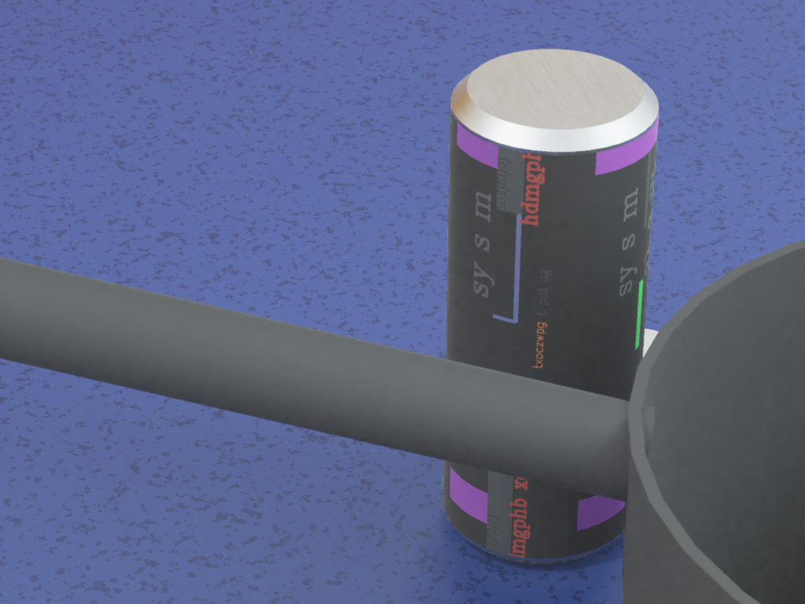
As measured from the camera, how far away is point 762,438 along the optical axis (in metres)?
0.662

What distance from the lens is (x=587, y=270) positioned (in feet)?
2.193

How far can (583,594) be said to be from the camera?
710 millimetres

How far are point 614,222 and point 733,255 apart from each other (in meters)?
0.205

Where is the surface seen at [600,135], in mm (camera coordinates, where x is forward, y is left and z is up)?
(652, -49, 41)

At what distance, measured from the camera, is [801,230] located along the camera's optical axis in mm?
877

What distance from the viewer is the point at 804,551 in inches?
27.19

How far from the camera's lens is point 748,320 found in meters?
0.638

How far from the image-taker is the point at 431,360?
58.1 centimetres

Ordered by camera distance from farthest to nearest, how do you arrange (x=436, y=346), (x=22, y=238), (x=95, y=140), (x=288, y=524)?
(x=95, y=140) > (x=22, y=238) > (x=436, y=346) > (x=288, y=524)

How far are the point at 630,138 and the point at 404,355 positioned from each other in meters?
0.107

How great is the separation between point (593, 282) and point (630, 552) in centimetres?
11.3

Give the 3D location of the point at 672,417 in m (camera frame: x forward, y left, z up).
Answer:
(0.621, -0.064, -0.027)

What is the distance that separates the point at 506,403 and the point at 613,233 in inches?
4.08

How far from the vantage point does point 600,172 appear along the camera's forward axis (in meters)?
0.655

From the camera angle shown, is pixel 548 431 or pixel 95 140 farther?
pixel 95 140

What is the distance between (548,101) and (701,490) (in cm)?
10.5

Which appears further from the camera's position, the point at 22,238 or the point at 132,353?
the point at 22,238

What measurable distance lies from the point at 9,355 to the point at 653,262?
326 millimetres

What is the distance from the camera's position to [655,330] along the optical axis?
0.819 m

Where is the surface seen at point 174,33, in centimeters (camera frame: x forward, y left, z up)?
(100.1, 8.7, 10.2)

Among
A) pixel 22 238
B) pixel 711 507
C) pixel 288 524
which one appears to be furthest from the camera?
pixel 22 238
